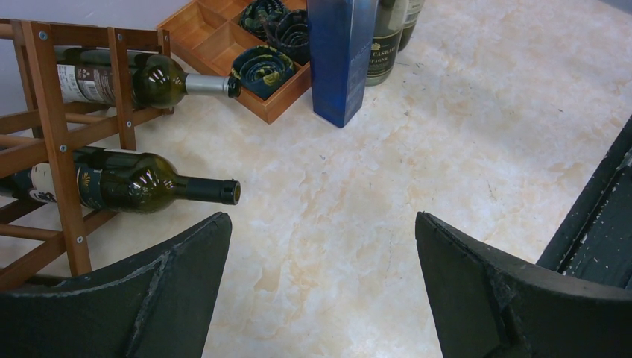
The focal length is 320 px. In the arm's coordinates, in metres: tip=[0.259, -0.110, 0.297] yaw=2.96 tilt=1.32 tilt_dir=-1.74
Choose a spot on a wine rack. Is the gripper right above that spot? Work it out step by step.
Wine rack: at (46, 111)
Going straight down, the gripper lands at: (338, 292)
Gap right in the image ≈ -0.268 m
Gap up in the image ≈ 0.143 m
Image right, in the arm's axes = (cos(yaw), sin(yaw)) = (cos(2.96), sin(2.96)) = (-0.984, 0.181)
Image up, in the arm's axes = (-sin(yaw), cos(yaw)) = (-0.181, -0.984)
Move = gap right × image right + gap up × image up = -0.268 × (-0.984, 0.181) + 0.143 × (-0.181, -0.984) = (0.238, -0.189) m
Target = tip + move = (0.259, -0.110) + (0.238, -0.189) = (0.497, -0.299) m
Length of the move = √(0.238² + (-0.189)²) = 0.304 m
Lined up (within 0.02 m)? 0.304 ≥ 0.02, so no
